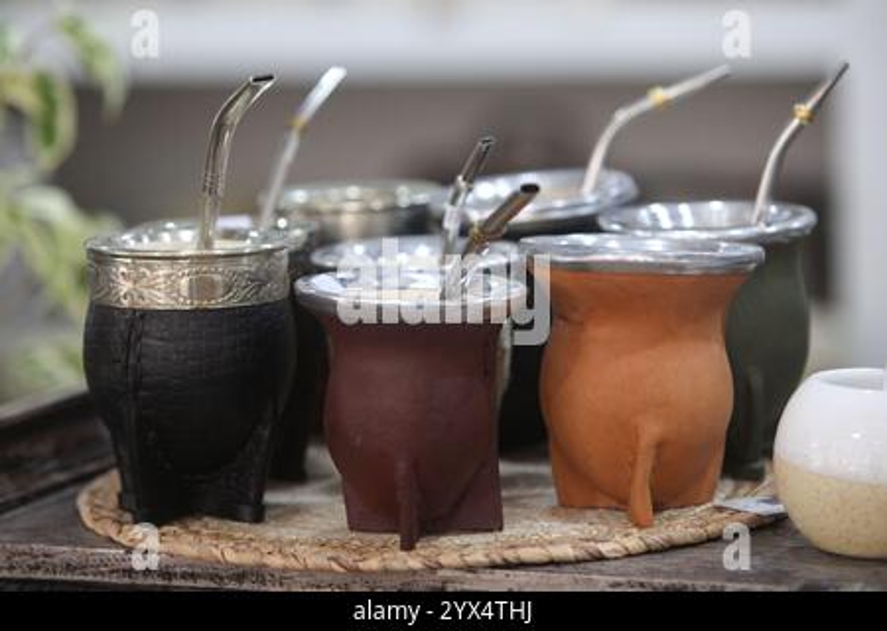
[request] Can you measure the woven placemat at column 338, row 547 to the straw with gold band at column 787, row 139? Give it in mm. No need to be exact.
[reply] 277 mm
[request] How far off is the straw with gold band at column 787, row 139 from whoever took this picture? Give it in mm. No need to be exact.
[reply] Looks like 1110 mm.
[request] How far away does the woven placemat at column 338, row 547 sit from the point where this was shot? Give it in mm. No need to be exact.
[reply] The woven placemat at column 338, row 547 sits about 1009 mm away.
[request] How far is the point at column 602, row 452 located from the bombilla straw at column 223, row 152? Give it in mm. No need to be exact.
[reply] My estimate is 199 mm.
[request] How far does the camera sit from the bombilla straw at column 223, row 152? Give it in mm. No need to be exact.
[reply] Its depth is about 1031 mm.
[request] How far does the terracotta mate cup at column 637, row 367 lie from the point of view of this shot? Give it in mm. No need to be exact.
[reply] I'd say 1029 mm.
